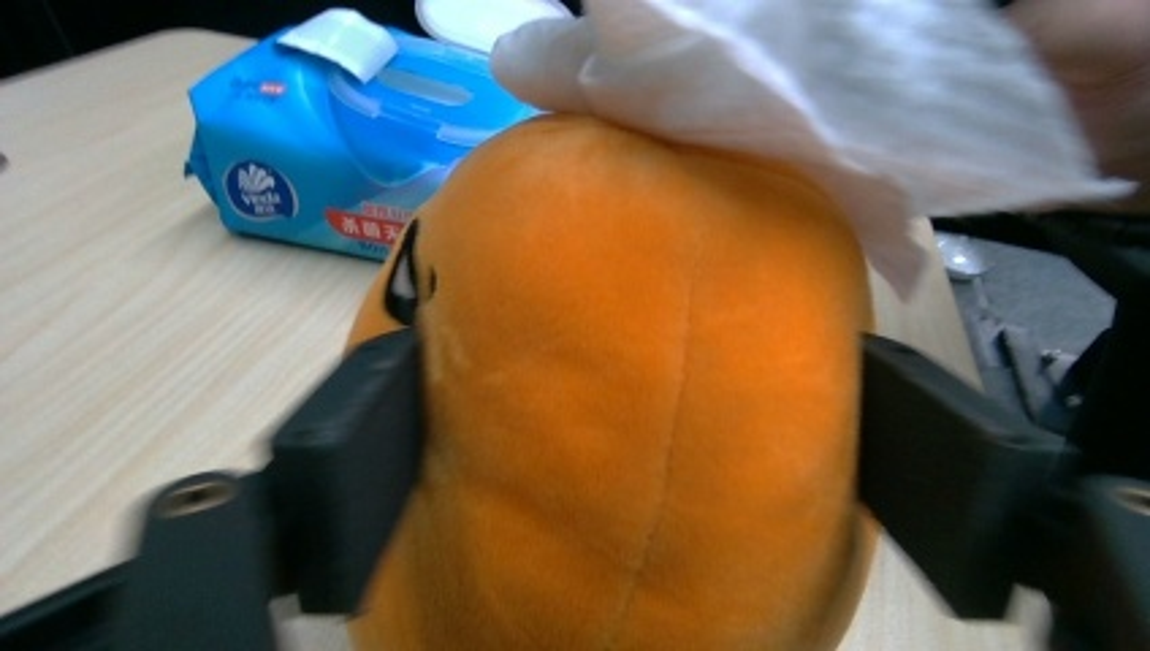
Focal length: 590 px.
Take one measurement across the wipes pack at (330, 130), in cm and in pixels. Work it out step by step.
Real size ≈ 13.4 cm
Edge pixels: (229, 229), (426, 39)
Size in the image = √((426 - 229)² + (229 - 39)²) = 274 px
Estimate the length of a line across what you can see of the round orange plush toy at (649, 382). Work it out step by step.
Real size ≈ 6.3 cm
Edge pixels: (424, 382), (858, 382)
Size in the image = 858 - 424 = 434 px
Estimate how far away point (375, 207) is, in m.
0.248
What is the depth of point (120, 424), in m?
0.199
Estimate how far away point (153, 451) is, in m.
0.193
